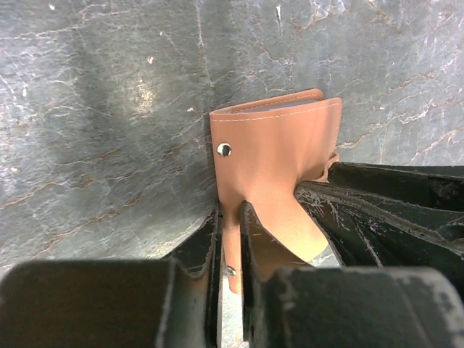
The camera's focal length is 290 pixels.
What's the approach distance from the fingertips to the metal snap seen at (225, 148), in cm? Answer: 1.4 cm
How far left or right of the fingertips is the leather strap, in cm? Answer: Right: 2.1 cm
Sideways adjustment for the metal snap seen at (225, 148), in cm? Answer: Left: 0.3 cm
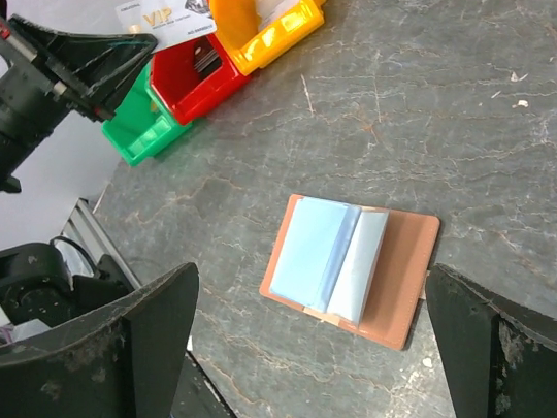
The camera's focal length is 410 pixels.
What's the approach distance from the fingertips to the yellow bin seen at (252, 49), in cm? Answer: 37.7 cm
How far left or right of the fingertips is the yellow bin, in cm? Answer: Left: 6.8 cm
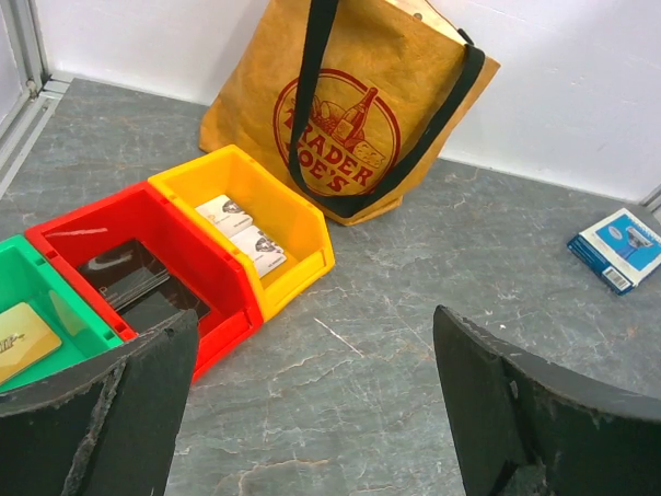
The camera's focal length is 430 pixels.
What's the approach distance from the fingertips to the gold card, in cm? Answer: 10.4 cm
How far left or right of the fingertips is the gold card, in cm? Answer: Left: 25.6 cm
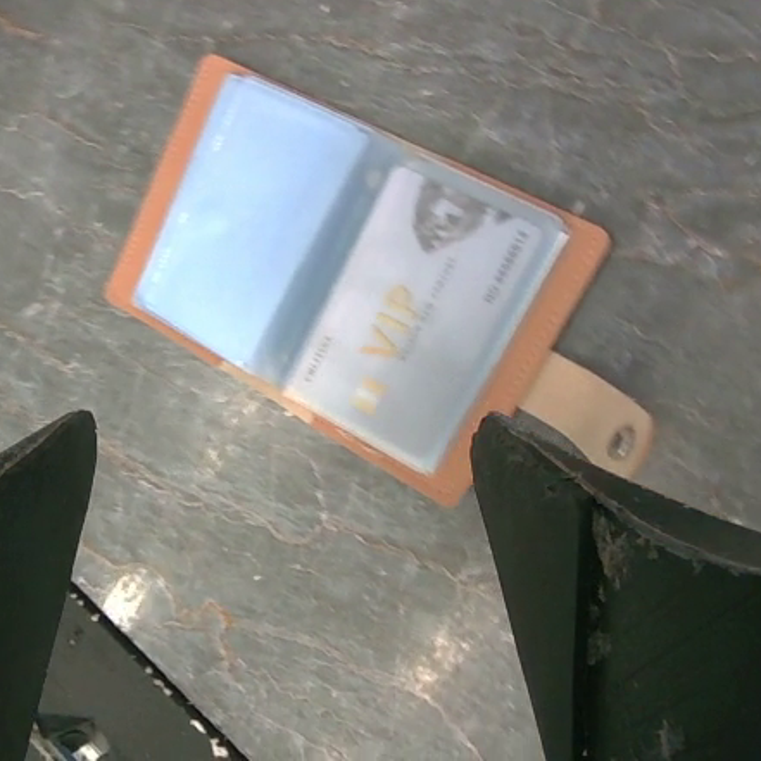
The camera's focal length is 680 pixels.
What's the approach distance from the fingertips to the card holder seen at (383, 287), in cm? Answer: 8.1 cm
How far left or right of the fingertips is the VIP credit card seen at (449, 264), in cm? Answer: Right: 5.6 cm
